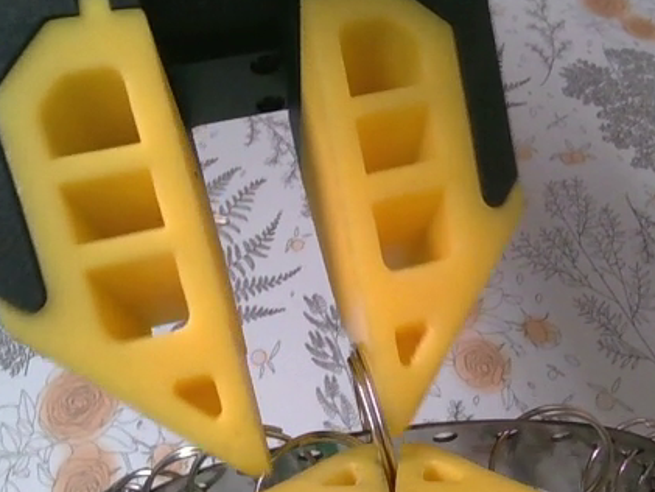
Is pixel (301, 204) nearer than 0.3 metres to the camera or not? no
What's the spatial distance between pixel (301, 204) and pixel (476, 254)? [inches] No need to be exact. 12
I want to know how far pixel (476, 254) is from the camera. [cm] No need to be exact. 8
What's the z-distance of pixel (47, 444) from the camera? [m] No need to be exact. 0.30
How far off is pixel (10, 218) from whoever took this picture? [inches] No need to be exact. 3
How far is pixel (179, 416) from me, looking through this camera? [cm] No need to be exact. 8
